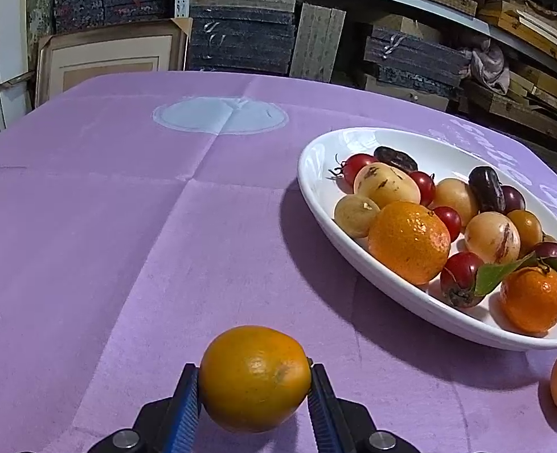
Query: What distance is the purple-clothed counter at 117,239 from the camera at?
Result: 209mm
Query: Who's closer to the camera, the round yellow-orange citrus fruit at 255,378 or point 156,157?
Result: the round yellow-orange citrus fruit at 255,378
Query: How much farther into the scene does point 247,118 lie than point 530,427?
Result: 281mm
Query: Kindly provide the distance between point 461,406 and the purple-clothed counter at 117,239.
Result: 223mm
Query: What's the camera depth reading for point 16,290?
Result: 162mm
Query: Range to point 103,433?
Result: 111mm
